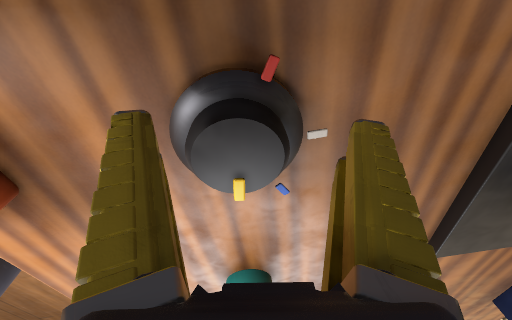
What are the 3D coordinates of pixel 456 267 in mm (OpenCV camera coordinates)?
(399, 214, 428)

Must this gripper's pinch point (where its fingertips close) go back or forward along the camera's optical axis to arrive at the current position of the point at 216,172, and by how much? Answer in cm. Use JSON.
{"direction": "forward", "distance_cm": 3.0}

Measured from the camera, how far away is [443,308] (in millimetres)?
52

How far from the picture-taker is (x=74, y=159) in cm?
21.2

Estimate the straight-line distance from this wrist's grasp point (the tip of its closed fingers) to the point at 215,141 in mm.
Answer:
32

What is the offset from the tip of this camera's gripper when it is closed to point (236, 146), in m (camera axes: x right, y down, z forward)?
(-0.013, 0.002, 0.016)

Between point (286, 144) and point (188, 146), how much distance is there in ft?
0.256

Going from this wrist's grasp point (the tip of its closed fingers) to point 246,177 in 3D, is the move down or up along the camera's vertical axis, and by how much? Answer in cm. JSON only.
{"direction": "down", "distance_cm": 2.7}

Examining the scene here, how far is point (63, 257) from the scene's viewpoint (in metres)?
0.307

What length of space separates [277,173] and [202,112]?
80 millimetres

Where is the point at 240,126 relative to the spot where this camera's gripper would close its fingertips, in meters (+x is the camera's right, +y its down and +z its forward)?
(-0.010, -0.012, 0.009)

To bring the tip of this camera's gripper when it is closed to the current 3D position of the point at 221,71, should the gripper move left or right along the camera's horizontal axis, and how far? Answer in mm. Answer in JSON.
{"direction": "left", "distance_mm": 25}

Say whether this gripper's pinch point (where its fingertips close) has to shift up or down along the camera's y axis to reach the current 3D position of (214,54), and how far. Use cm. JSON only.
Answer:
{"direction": "up", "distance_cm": 6.9}

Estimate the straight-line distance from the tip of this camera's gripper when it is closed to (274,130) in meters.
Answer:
0.025

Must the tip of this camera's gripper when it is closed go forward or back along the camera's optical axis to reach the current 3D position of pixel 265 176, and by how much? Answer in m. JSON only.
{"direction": "forward", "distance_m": 0.039}

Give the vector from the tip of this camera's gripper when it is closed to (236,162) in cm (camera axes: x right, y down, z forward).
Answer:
(-1.4, 1.4, 2.5)

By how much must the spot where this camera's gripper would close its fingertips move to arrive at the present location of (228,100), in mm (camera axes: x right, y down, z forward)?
(-19, -34, 18)

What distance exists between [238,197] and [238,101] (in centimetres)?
8.2

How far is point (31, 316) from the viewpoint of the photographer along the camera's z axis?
2.132 metres

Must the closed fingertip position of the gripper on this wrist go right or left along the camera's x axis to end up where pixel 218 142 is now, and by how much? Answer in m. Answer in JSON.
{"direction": "left", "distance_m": 0.026}
